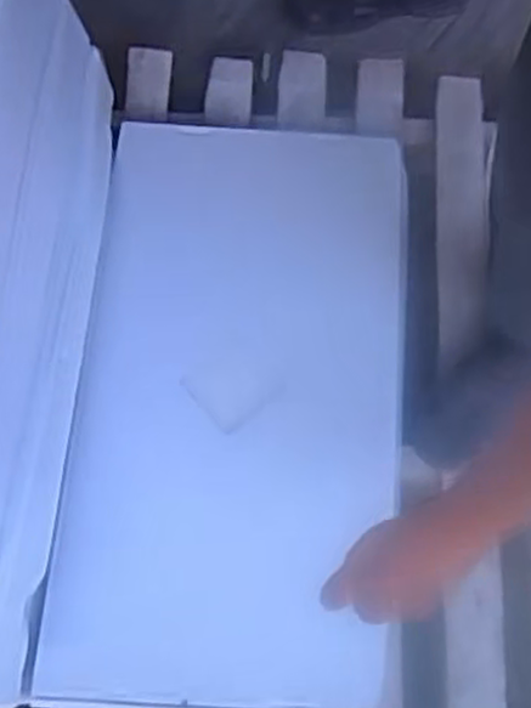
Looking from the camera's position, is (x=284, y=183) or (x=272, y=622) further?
(x=284, y=183)

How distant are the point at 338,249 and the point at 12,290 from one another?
15.17 inches

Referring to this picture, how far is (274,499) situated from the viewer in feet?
2.829

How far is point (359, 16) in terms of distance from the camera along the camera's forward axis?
1.327 m

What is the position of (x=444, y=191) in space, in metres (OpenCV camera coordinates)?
(0.227, -0.206, 1.100)

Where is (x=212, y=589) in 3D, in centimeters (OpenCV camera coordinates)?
(-5.2, 23.1, 83.8)

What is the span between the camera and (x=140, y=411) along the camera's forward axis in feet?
2.899

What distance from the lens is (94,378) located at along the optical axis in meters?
0.885

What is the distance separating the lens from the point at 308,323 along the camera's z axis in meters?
0.928

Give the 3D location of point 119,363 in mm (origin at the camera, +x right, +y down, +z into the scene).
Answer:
(-148, 11, 896)

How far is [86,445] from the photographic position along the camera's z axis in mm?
864

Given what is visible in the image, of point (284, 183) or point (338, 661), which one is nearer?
point (338, 661)

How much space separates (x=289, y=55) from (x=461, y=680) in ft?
2.614

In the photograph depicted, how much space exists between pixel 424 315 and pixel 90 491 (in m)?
0.450

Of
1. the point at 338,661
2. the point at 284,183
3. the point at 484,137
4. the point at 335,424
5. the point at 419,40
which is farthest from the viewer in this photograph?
the point at 419,40

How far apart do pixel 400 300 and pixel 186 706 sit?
48.1 cm

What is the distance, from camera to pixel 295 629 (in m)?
0.819

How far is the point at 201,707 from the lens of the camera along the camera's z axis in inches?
31.89

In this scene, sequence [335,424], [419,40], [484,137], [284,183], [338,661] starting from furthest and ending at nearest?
[419,40] → [484,137] → [284,183] → [335,424] → [338,661]

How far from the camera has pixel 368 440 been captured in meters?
0.885

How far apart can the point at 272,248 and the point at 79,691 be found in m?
0.498

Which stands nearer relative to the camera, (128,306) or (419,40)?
(128,306)

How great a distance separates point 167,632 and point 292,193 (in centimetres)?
49.8
